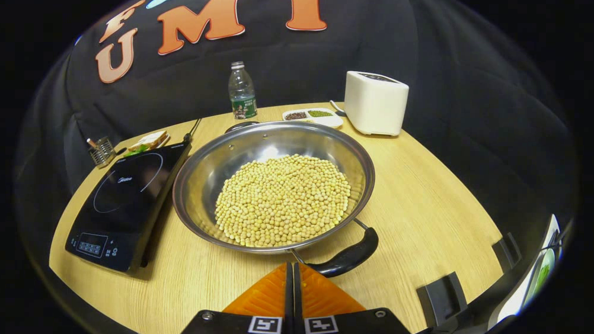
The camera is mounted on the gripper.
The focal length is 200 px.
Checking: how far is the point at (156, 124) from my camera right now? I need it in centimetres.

Depth: 65.7 centimetres.

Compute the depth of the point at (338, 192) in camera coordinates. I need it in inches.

The point at (338, 192) sits about 9.6 inches away.

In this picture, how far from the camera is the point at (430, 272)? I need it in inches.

I'd estimate 5.8 inches.

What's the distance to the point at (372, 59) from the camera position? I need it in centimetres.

About 65.0 centimetres from the camera.

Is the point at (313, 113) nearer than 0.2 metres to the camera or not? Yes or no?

no

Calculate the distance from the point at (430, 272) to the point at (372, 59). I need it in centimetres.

About 85.1 centimetres.

